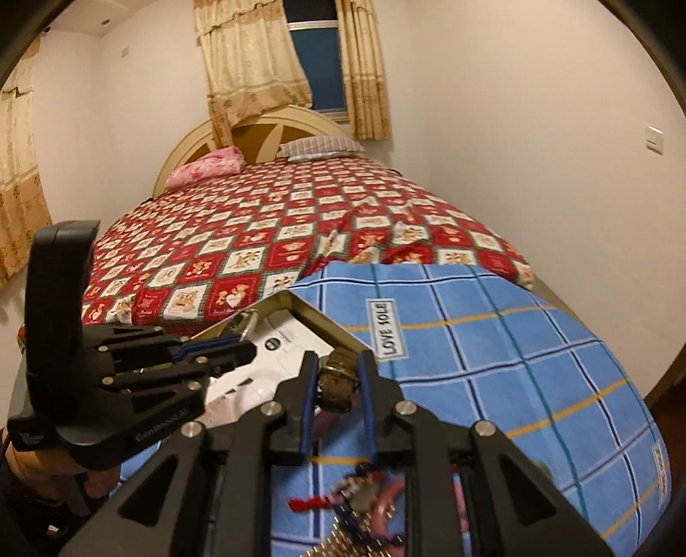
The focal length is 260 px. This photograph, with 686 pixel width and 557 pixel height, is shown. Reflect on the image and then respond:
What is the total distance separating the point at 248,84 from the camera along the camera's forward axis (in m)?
1.52

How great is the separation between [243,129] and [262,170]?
60.2 cm

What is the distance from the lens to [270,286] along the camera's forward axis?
1.403ft

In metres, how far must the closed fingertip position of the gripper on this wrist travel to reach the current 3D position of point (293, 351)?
0.17

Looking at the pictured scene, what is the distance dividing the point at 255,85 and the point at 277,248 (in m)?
1.95

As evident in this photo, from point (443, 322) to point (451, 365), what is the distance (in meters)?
0.06

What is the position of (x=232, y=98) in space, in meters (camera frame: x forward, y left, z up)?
(1.562, 0.816, 1.559)

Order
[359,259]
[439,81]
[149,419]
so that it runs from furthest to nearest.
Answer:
[439,81]
[359,259]
[149,419]

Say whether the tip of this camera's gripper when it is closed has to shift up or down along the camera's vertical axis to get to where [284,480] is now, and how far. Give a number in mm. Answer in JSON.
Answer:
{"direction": "down", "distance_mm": 120}

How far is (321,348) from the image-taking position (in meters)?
0.28

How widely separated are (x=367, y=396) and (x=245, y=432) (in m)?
0.04

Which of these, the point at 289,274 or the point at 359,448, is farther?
the point at 289,274

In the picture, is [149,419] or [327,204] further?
[327,204]

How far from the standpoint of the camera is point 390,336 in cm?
29.6

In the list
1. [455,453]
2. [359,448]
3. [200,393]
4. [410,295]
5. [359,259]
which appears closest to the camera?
[455,453]

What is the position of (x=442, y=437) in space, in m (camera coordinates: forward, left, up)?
(0.063, -0.031, -0.042)

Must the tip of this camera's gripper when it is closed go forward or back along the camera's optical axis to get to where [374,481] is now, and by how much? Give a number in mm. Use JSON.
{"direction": "forward", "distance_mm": 31}

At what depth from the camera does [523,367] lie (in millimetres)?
227

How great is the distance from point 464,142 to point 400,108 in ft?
2.37

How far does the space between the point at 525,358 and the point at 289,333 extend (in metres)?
0.28

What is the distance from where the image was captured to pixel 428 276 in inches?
14.59

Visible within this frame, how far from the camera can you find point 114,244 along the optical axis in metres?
0.81

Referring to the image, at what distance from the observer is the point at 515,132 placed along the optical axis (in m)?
1.02

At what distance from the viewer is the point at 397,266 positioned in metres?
0.40

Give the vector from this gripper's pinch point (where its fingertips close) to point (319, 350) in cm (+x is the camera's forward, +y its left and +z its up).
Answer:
(15.4, 1.7, -2.6)

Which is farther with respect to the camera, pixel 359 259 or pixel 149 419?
pixel 359 259

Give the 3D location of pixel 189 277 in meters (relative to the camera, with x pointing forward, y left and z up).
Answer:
(0.463, 0.287, 0.030)
